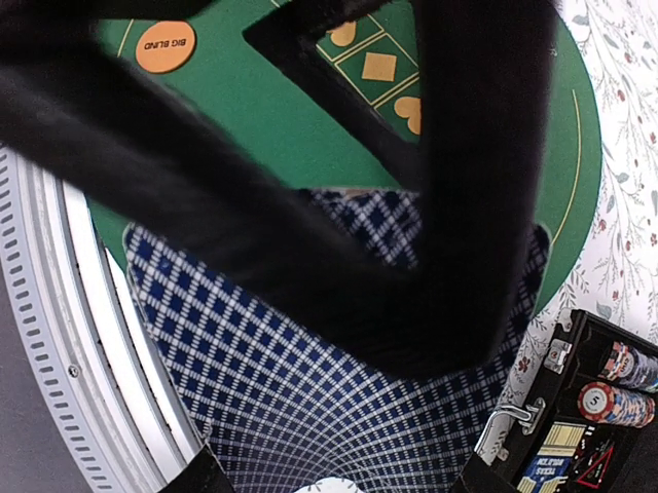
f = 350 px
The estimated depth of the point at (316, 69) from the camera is 0.10 metres.
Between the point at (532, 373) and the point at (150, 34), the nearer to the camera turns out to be the point at (150, 34).
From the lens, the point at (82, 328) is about 0.22 metres away.
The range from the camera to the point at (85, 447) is 0.22 metres.
